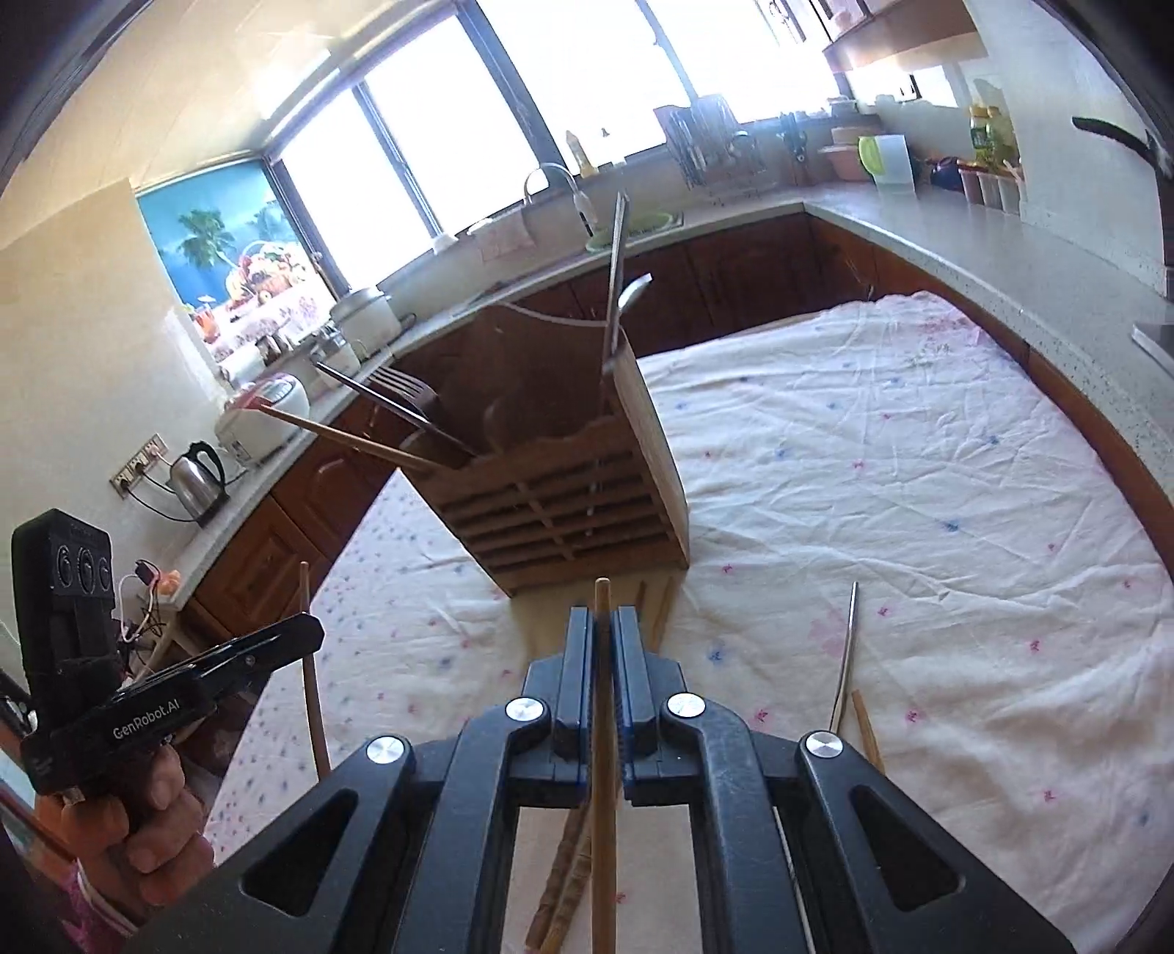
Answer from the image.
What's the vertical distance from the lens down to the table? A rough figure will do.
About 22 cm

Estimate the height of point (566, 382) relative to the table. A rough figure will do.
About 12 cm

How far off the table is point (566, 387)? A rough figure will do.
About 12 cm

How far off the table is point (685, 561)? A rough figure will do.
About 0 cm

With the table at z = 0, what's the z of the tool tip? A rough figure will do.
About 12 cm

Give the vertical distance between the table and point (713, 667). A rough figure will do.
About 0 cm

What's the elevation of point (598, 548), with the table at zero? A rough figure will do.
About 3 cm

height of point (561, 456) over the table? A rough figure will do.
About 10 cm

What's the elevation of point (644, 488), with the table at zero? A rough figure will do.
About 7 cm

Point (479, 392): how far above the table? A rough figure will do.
About 13 cm

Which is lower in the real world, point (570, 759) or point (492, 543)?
Point (492, 543)

